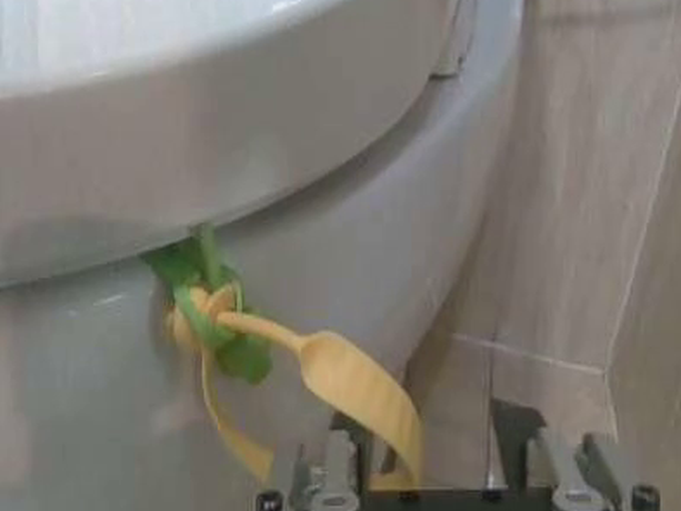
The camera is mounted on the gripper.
Query: how far away is the spot at (234,377) from the camera in this shot
(in inches)
Result: The depth is 8.2 in.
Query: how far away is the spot at (503,37) from the camera in this shot
(in inches)
Result: The depth is 19.4 in.
Query: how far away is the spot at (306,176) from the camera in this shot
(in inches)
Result: The depth is 8.5 in.
Query: how far away is the spot at (151,470) from the camera in this shot
(in inches)
Result: The depth is 7.8 in.
